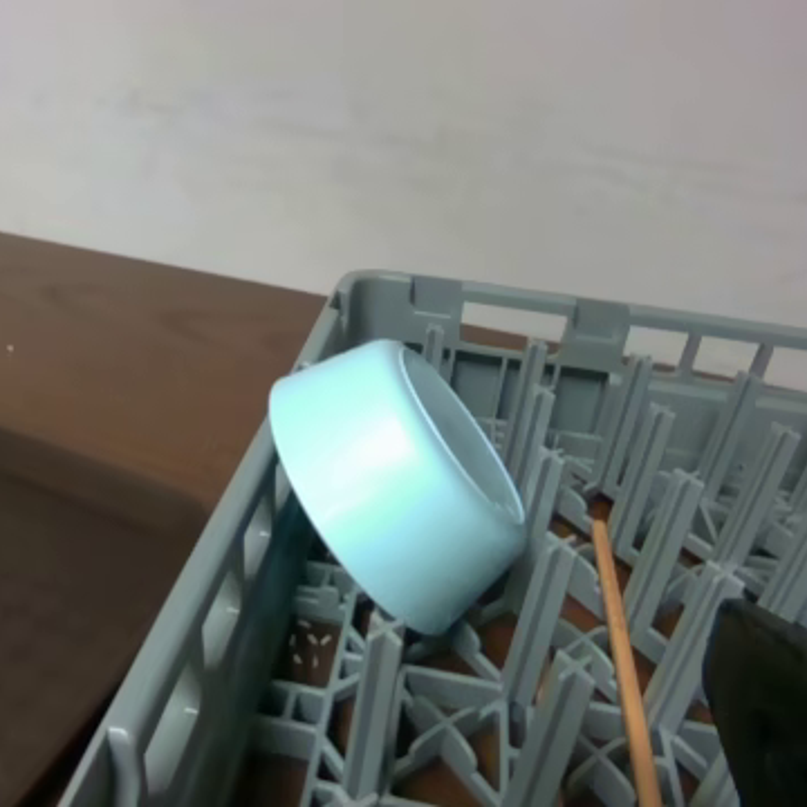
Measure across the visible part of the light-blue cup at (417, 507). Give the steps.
Actual size ≈ 10.2 cm
Edge pixels: (321, 363), (476, 596)
Apparent size = √((476 − 321)² + (596 − 363)²) = 280 px
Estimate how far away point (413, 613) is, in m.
0.247
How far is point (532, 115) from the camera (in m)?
0.538
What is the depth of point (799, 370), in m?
0.512
